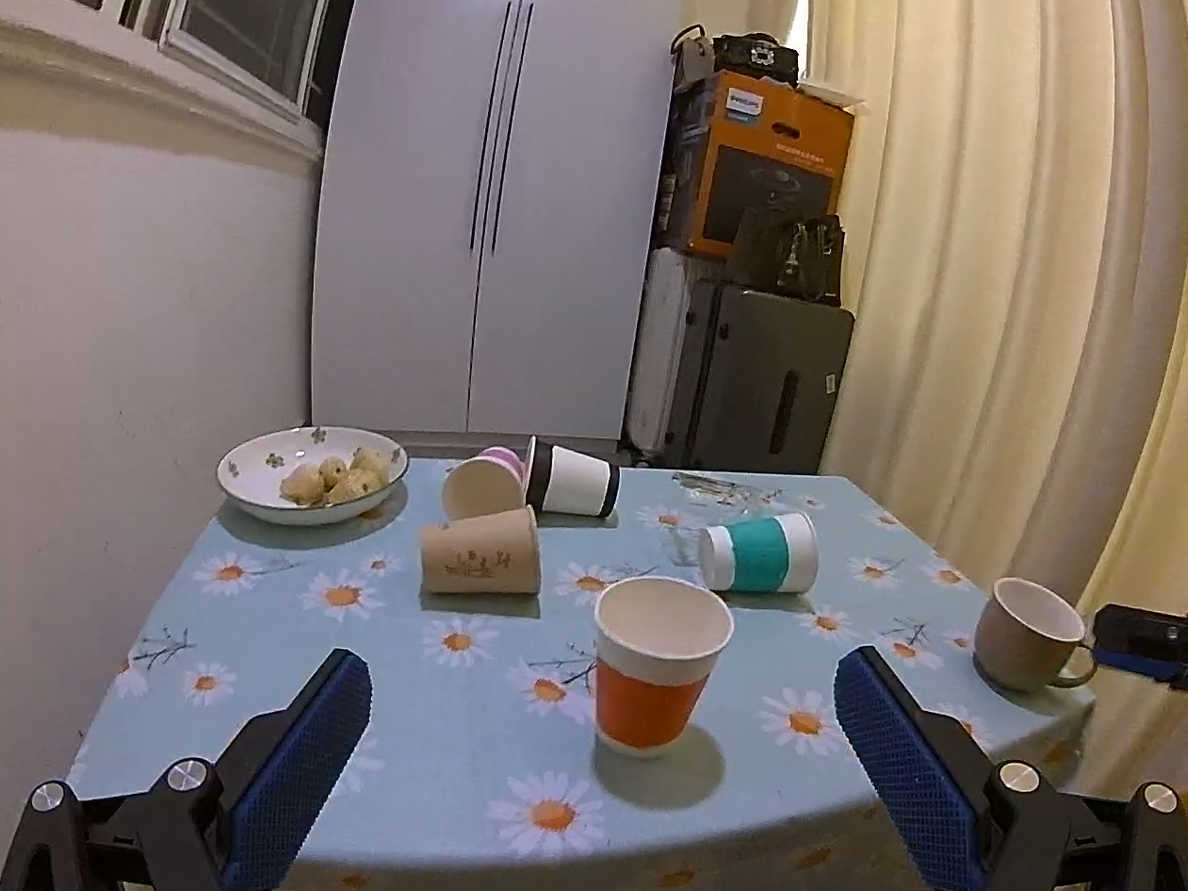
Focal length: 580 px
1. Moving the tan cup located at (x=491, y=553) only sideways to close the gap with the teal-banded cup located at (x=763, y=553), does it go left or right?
Right
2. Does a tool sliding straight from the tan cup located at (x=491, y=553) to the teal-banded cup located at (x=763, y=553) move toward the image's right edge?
Yes
